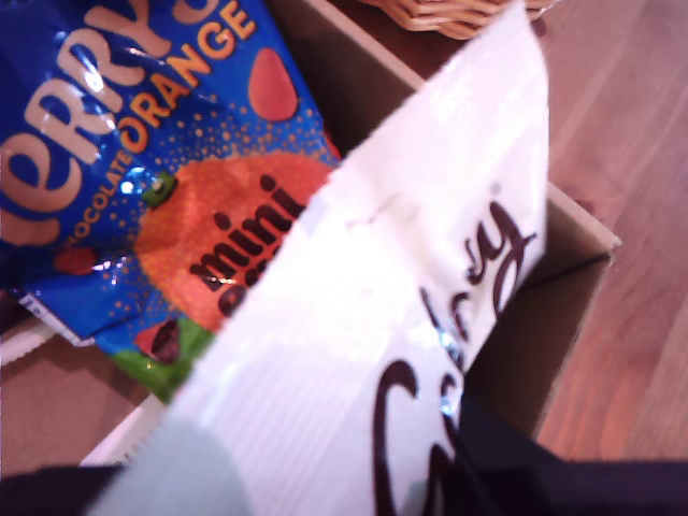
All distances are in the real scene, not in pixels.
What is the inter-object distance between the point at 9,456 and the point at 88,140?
9.1 cm

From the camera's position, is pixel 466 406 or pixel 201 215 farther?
pixel 201 215

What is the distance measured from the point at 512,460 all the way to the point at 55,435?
12.4 centimetres

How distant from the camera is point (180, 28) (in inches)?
4.37

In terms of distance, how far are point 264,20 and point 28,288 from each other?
85 mm

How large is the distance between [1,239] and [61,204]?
0.013 metres

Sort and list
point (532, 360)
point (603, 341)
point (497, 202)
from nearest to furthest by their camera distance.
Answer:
1. point (497, 202)
2. point (532, 360)
3. point (603, 341)

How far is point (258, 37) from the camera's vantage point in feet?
0.390

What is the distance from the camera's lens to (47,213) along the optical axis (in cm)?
10.1

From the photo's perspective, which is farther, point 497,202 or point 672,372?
point 672,372

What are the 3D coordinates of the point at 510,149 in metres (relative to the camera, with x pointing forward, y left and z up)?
(0.092, -0.030, 0.021)

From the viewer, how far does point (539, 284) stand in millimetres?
166

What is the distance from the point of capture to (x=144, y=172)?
0.374 ft

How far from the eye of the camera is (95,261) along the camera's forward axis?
11.8 cm

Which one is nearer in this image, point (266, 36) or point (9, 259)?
point (9, 259)

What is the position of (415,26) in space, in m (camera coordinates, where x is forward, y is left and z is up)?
(0.203, -0.027, 0.099)

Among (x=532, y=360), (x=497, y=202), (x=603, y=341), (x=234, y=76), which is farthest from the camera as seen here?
(x=603, y=341)

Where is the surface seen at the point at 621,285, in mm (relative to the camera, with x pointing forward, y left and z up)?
(217, -120, -10)

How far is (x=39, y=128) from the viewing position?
0.315ft

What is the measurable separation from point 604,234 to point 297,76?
94mm

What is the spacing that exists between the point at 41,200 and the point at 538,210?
4.01 inches

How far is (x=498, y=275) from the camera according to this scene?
95mm

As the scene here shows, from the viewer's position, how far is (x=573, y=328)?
0.437 feet
